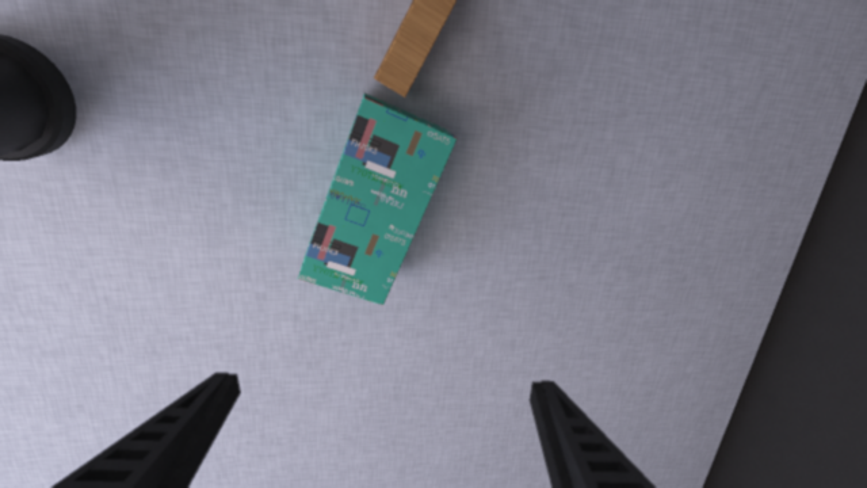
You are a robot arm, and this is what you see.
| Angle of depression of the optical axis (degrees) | 67 degrees |
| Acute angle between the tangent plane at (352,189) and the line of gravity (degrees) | 90 degrees |
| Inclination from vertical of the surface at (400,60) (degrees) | 90 degrees |
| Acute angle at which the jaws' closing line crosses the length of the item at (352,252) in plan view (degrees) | 68 degrees |
